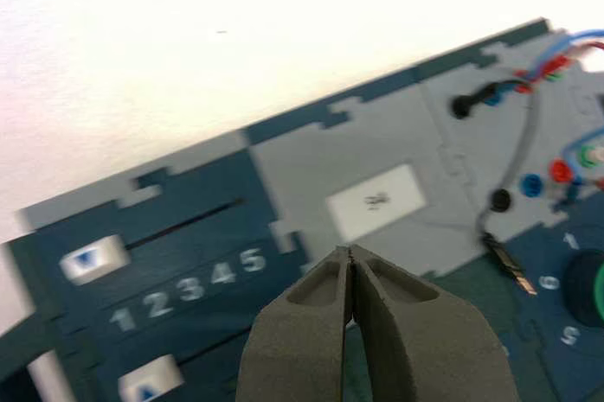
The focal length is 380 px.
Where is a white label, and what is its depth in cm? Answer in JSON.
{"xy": [385, 198], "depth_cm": 19.5}
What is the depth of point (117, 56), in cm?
25.6
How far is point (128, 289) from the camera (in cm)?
16.3
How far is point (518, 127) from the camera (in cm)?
21.7
